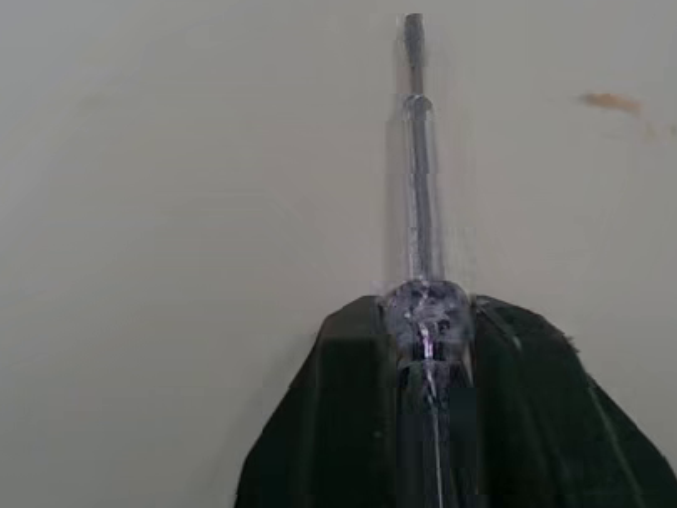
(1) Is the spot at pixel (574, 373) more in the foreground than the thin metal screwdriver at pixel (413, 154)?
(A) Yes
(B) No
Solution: A
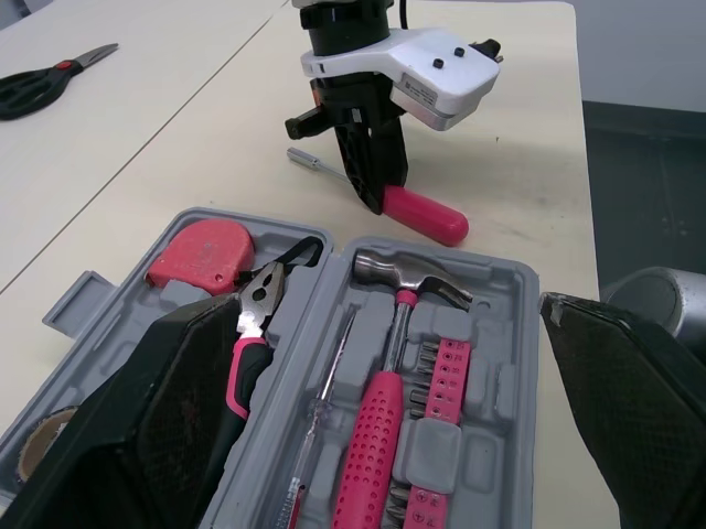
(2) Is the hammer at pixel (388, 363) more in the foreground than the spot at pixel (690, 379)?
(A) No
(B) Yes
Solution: A
